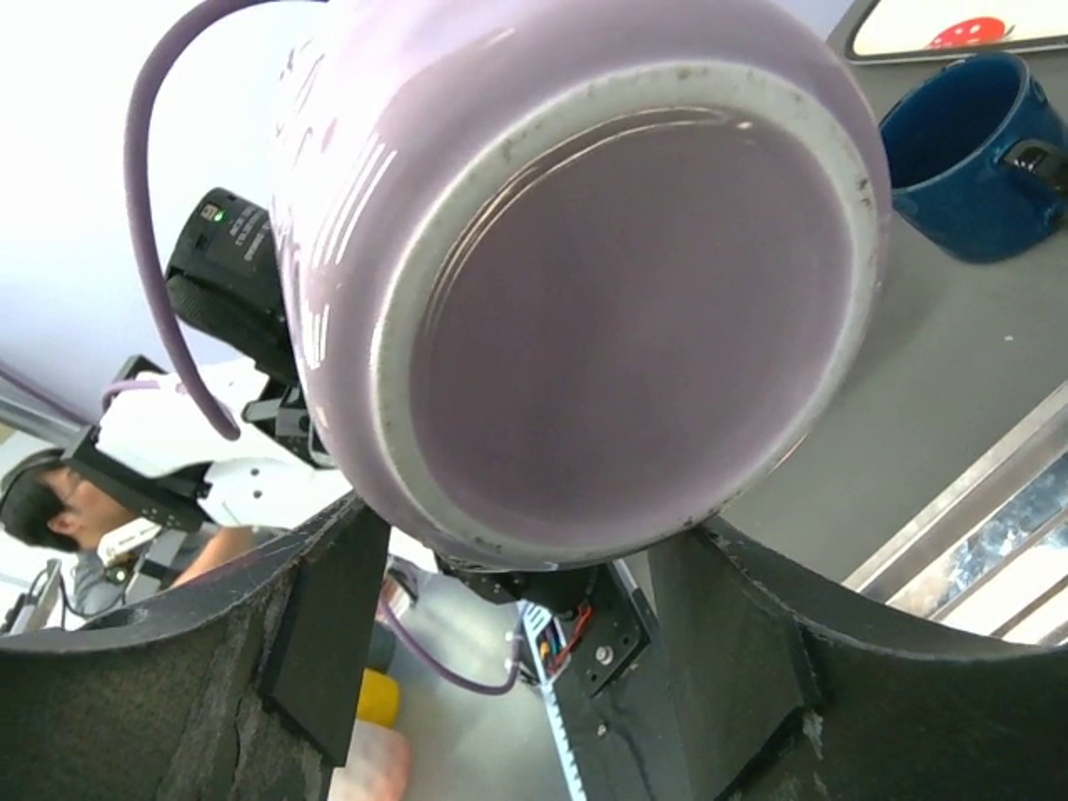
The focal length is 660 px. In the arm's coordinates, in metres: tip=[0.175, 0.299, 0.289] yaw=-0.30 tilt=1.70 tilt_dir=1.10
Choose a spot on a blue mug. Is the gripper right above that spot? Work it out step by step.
Blue mug: at (962, 109)
Spot straight below the gripper: right of the picture
Error right in the picture ~ 0.174 m (as if seen from straight overhead; perspective puts the point's pixel left of the landing spot)
Error up in the picture ~ 0.309 m
Picture right, in the arm's axes = (cos(yaw), sin(yaw)) = (cos(-0.30), sin(-0.30)) = (0.955, -0.296)
Picture up, in the arm's axes = (-sin(yaw), cos(yaw)) = (0.296, 0.955)
Move = error right * picture right + error up * picture up = 0.174 * (0.955, -0.296) + 0.309 * (0.296, 0.955) = (0.258, 0.244) m
Target = tip + move = (0.175, 0.299) + (0.258, 0.244) = (0.433, 0.543) m
Distance to move = sqrt(0.258**2 + 0.244**2) = 0.355 m
Lined up (within 0.02 m)? 0.355 >= 0.02, so no
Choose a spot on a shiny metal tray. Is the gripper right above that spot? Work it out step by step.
Shiny metal tray: at (977, 566)
Spot straight below the gripper: right of the picture
Error right in the picture ~ 0.023 m (as if seen from straight overhead; perspective puts the point's pixel left of the landing spot)
Error up in the picture ~ 0.099 m
Picture right, in the arm's axes = (cos(yaw), sin(yaw)) = (cos(-0.30), sin(-0.30)) = (0.955, -0.296)
Picture up, in the arm's axes = (-sin(yaw), cos(yaw)) = (0.296, 0.955)
Move = error right * picture right + error up * picture up = 0.023 * (0.955, -0.296) + 0.099 * (0.296, 0.955) = (0.051, 0.088) m
Target = tip + move = (0.175, 0.299) + (0.051, 0.088) = (0.226, 0.387) m
Distance to move = sqrt(0.051**2 + 0.088**2) = 0.102 m
Lined up (within 0.02 m)? 0.102 >= 0.02, so no
